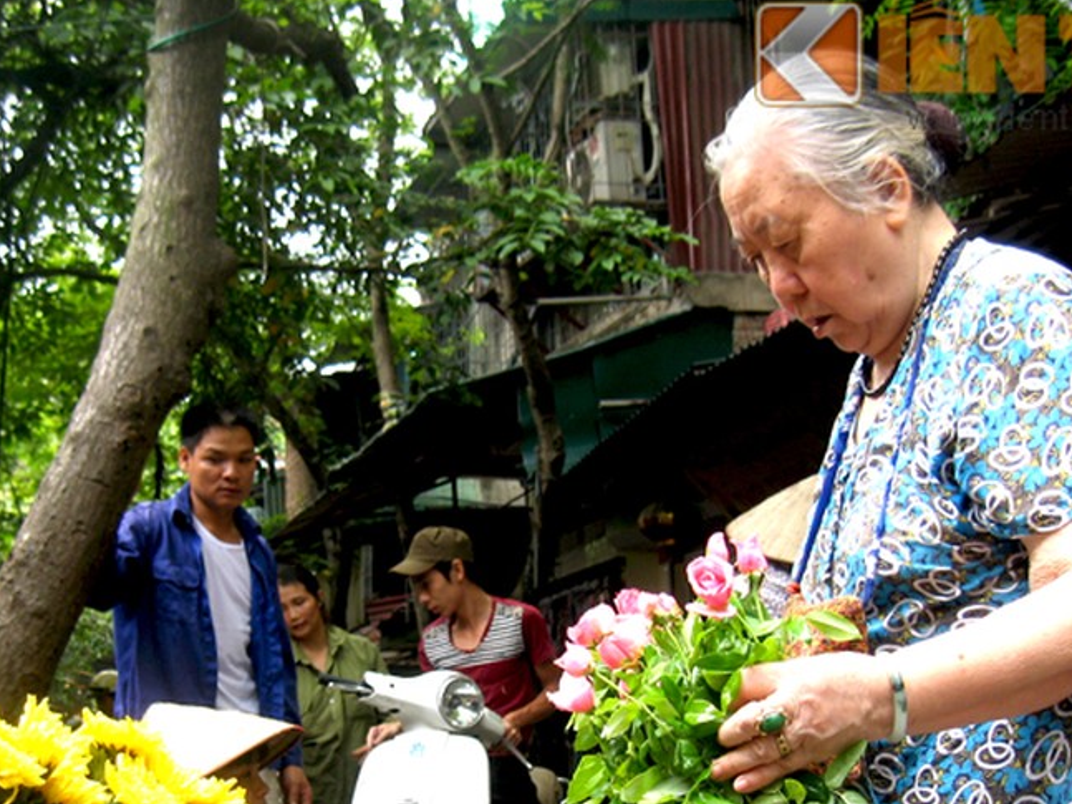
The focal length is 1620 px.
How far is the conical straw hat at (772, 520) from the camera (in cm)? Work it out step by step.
Endpoints: (726, 534), (819, 476)
Physical size ≈ 20.3 cm
Apparent size = √((819 − 726)² + (534 − 476)²) = 110 px
Depth = focal length × physical size ÷ apparent size = 1620 × 20.3 ÷ 110 = 299.0 cm
